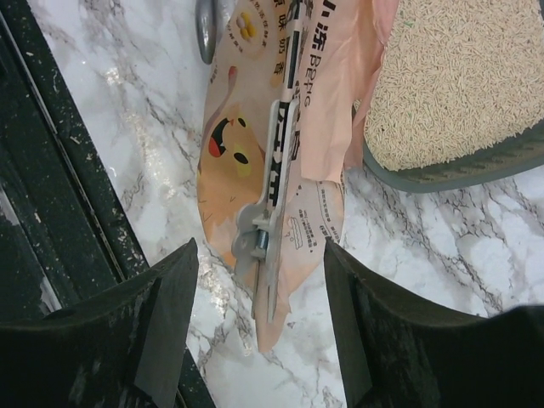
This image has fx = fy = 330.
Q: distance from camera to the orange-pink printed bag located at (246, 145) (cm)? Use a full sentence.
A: The orange-pink printed bag located at (246, 145) is at a depth of 22.5 cm.
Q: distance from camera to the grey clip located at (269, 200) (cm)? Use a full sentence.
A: The grey clip located at (269, 200) is at a depth of 18.9 cm.
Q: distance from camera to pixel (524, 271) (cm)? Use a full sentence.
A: Pixel (524, 271) is at a depth of 35.9 cm.
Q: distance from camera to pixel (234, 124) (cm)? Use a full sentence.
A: Pixel (234, 124) is at a depth of 22.8 cm.
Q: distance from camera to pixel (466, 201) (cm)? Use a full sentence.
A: Pixel (466, 201) is at a depth of 35.0 cm.
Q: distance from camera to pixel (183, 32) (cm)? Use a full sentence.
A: Pixel (183, 32) is at a depth of 32.4 cm.
